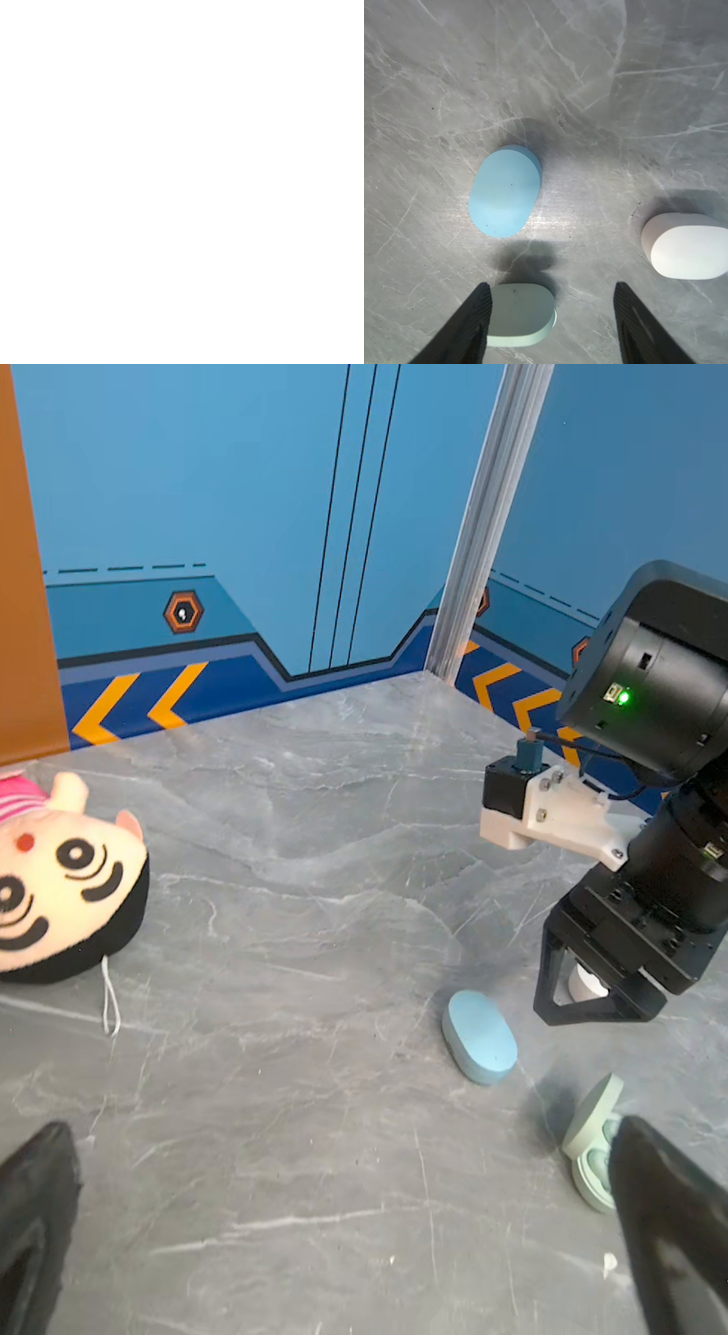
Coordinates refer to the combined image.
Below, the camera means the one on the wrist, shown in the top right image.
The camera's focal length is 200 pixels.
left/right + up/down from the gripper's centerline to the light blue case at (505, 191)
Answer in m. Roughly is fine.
Roughly 0.03 m left and 0.02 m up.

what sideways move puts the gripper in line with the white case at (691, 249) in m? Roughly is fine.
0.09 m right, more or less.

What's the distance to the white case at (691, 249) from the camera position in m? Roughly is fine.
I'd estimate 0.14 m.

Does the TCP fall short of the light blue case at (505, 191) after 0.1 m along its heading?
No.

